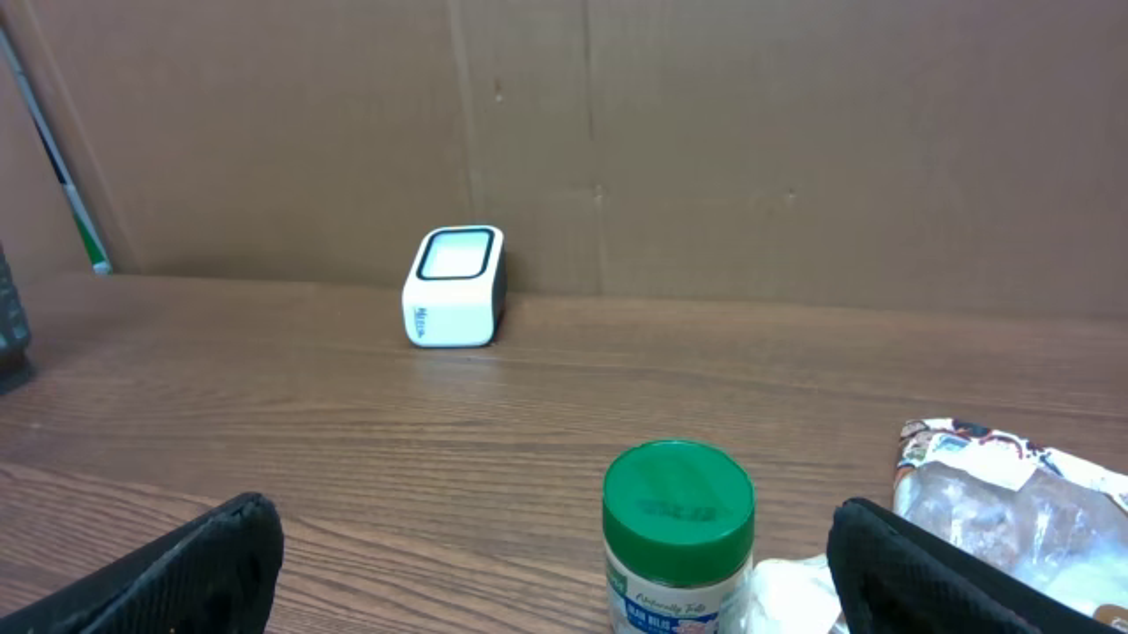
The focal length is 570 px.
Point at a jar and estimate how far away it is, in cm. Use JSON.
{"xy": [679, 492], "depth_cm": 24.4}
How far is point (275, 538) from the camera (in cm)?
9.4
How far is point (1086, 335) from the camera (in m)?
0.488
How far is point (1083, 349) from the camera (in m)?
0.469
